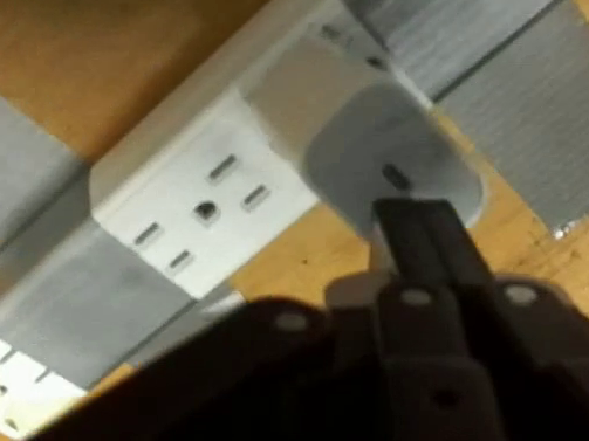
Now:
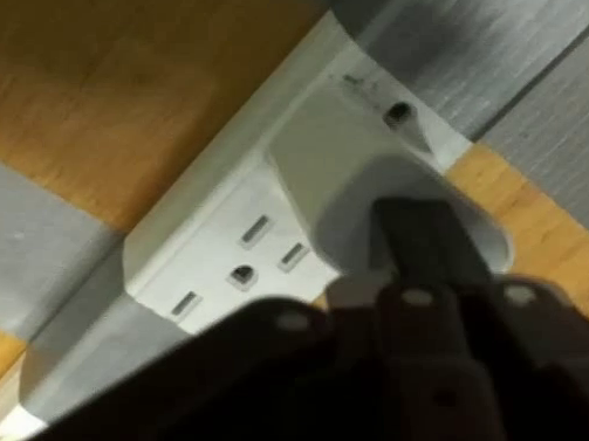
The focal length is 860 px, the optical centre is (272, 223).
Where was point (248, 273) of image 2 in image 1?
[211, 209]
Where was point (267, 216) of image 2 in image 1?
[235, 156]
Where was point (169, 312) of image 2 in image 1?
[132, 242]
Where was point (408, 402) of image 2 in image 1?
on the gripper
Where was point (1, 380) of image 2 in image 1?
out of view
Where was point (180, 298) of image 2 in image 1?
[144, 229]
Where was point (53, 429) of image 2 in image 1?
on the gripper
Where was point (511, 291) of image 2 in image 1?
on the gripper
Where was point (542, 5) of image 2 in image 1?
out of view
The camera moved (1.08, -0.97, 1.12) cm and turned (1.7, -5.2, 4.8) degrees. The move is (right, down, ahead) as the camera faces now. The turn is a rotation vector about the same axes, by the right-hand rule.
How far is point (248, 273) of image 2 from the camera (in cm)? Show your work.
In image 1: (211, 209)
Lens distortion: small
Without the rotation = (211, 209) rotated by (-1.7, 5.2, -4.8) degrees = (289, 236)
Disparity in x = 289 − 248 = 41 px
Pixels from centre = 289 − 272 = 17 px
Depth = (focal length × move right − pixels from centre × move ahead) ÷ disparity = (860 × 1.08 − 17 × 1.12) ÷ 41 = (928.8 − 19.04) ÷ 41 = 909.76 ÷ 41 = 22.2 cm
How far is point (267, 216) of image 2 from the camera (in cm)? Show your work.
In image 1: (235, 156)
Lens distortion: small
Without the rotation = (235, 156) rotated by (-1.7, 5.2, -4.8) degrees = (309, 182)
Disparity in x = 309 − 267 = 42 px
Pixels from centre = 309 − 272 = 37 px
Depth = (focal length × move right − pixels from centre × move ahead) ÷ disparity = (860 × 1.08 − 37 × 1.12) ÷ 42 = (928.8 − 41.44) ÷ 42 = 887.36 ÷ 42 = 21.1 cm
